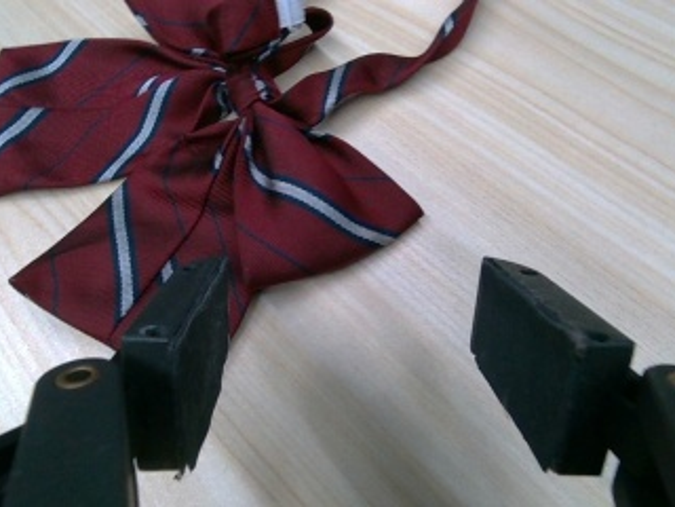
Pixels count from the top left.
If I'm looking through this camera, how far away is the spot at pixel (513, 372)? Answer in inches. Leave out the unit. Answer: 3
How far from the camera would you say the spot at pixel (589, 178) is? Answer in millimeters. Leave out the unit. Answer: 153
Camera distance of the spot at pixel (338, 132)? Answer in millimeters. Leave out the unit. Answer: 159
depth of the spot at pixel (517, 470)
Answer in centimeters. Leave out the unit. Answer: 12
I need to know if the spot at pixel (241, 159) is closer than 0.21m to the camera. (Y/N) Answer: Y
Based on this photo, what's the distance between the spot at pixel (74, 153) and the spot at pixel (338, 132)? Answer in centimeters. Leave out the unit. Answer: 9
